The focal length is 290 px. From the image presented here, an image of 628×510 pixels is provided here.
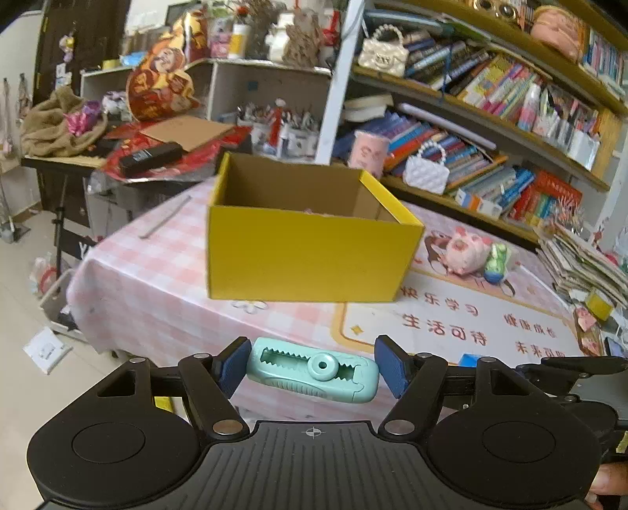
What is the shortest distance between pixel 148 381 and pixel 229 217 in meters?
0.218

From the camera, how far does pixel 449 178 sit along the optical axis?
2.598 ft

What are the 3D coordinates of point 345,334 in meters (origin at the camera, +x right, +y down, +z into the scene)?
(0.034, 0.073, 0.330)

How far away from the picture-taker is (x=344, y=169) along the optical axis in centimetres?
48.6

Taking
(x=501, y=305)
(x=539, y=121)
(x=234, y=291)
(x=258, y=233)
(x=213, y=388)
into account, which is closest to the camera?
(x=213, y=388)

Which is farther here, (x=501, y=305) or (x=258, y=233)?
(x=501, y=305)

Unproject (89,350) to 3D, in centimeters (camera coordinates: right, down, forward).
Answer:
(-95.3, 33.6, 93.4)

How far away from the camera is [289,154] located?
89.4 cm

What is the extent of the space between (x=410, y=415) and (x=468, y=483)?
26 mm

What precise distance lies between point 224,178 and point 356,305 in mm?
240

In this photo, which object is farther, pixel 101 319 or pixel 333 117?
pixel 333 117

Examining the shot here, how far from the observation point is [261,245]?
299 mm

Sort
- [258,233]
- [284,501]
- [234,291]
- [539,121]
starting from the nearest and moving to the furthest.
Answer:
1. [284,501]
2. [258,233]
3. [234,291]
4. [539,121]

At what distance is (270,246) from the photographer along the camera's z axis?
302 mm

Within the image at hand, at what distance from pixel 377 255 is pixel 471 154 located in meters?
0.661

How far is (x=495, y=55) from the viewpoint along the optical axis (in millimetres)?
555

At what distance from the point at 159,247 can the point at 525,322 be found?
0.622 meters

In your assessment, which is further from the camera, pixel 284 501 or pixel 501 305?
pixel 501 305

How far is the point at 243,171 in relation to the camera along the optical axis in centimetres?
45.1

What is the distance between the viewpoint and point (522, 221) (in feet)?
2.657

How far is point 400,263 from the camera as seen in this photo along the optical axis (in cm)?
35.2

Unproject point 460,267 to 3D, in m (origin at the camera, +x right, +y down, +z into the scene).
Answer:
(0.256, -0.006, 0.473)

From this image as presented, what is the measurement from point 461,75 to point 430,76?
10.0cm
